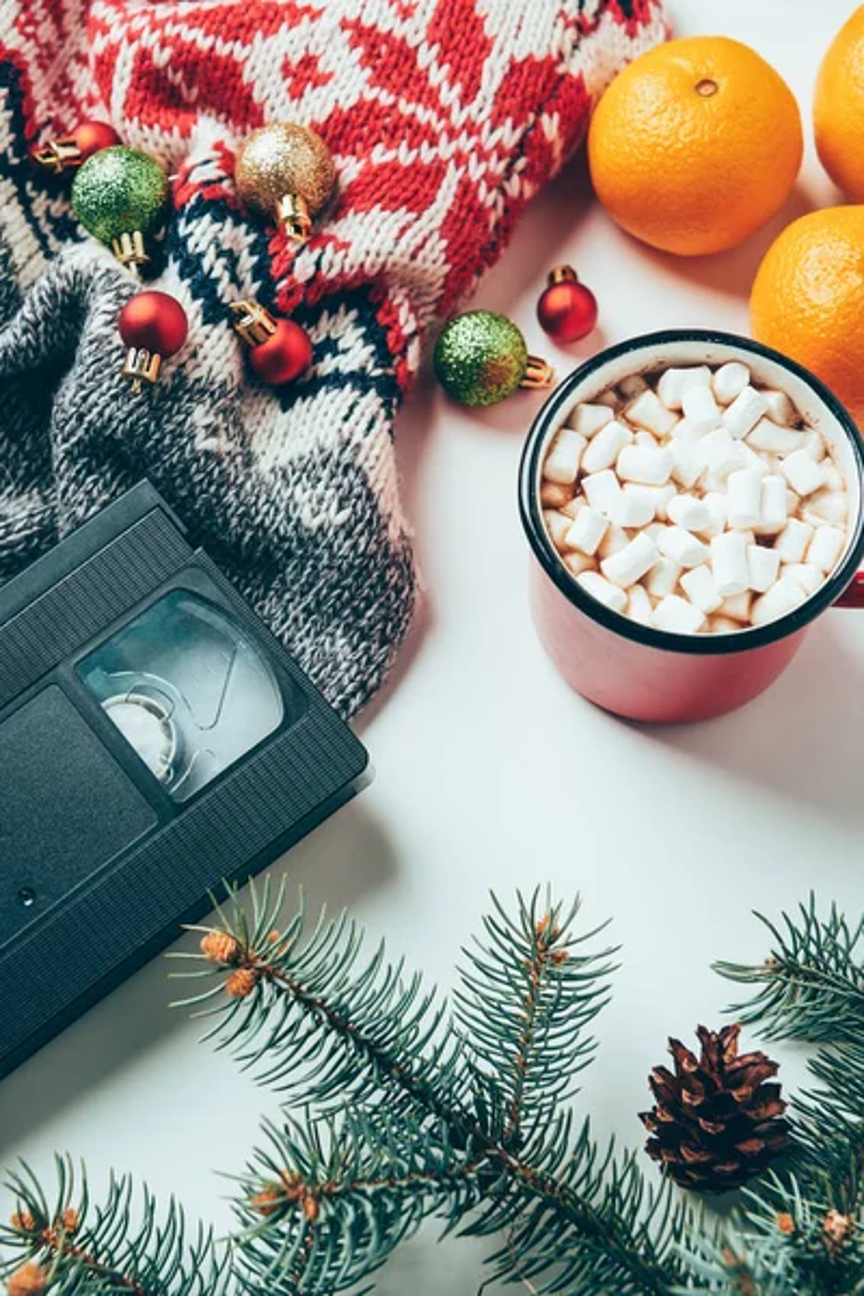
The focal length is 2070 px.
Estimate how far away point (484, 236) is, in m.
0.634
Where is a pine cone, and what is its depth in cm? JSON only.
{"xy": [716, 1113], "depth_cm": 55.5}
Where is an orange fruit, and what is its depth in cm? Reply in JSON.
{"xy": [696, 145], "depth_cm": 59.9}
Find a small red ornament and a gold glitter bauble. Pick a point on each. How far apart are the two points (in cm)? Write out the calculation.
Small red ornament: at (150, 333), depth ≈ 59.7 cm
Gold glitter bauble: at (286, 176), depth ≈ 61.2 cm
Offset across the image ≈ 6.2 cm
Depth offset = 61.2 − 59.7 = 1.5 cm
Total distance = √(offset across the image² + depth offset²) = √(6.2² + 1.5²) = 6.4 cm
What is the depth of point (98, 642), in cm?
59.4
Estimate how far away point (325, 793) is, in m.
0.584
